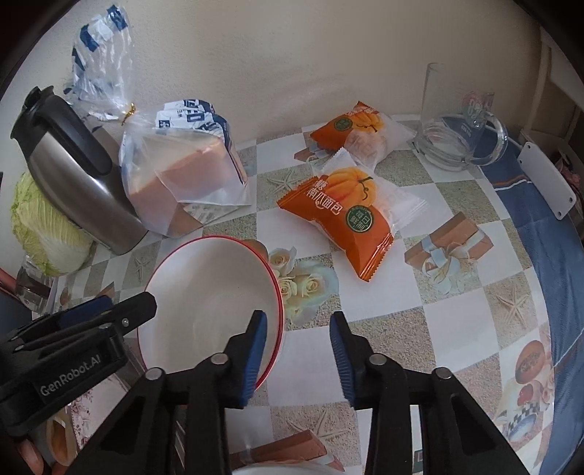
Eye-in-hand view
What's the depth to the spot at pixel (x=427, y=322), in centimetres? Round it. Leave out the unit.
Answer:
15
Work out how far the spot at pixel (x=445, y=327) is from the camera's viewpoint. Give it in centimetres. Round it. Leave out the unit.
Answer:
14
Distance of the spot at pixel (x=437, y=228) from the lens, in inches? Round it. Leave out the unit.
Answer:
7
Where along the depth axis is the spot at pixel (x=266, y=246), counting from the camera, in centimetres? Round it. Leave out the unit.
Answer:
21
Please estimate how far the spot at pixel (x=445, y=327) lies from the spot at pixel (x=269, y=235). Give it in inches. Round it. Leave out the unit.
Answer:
7
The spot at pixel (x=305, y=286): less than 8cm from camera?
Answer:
nope
